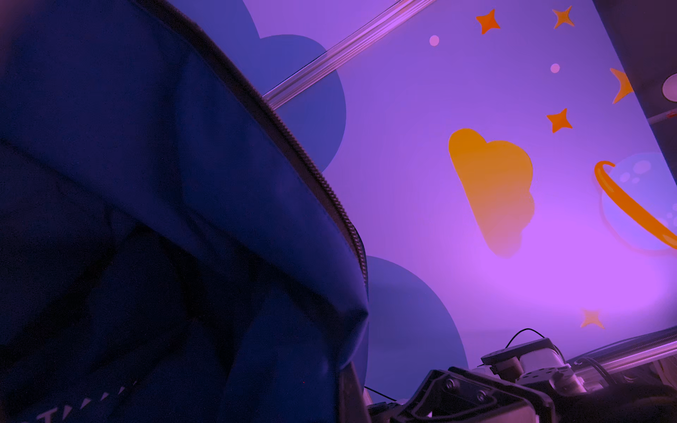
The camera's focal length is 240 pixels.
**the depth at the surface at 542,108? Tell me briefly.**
I'd say 613 millimeters.

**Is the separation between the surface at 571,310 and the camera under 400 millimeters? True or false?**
False

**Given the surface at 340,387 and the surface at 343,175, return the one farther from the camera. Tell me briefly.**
the surface at 343,175

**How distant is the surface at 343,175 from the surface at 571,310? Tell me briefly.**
Around 715 millimeters, point to point.

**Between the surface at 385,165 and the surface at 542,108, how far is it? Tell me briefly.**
roughly 412 millimeters

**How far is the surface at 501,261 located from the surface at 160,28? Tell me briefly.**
Around 797 millimeters.

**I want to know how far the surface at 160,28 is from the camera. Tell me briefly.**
I'd estimate 83 millimeters.

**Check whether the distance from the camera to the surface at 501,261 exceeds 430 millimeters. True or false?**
True

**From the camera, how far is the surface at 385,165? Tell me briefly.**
696 millimeters, roughly.

